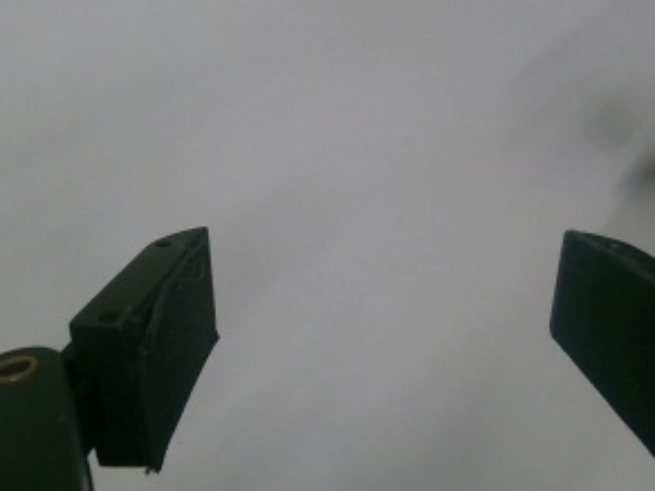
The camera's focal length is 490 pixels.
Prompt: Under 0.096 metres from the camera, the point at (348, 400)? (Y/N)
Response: N

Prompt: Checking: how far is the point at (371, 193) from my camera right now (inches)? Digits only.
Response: 9.7

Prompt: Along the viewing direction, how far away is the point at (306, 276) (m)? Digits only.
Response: 0.218

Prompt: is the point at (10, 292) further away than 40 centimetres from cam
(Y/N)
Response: N

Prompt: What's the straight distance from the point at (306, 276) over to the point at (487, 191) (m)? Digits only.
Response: 0.120

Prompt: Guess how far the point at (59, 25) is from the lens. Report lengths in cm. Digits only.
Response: 24.2

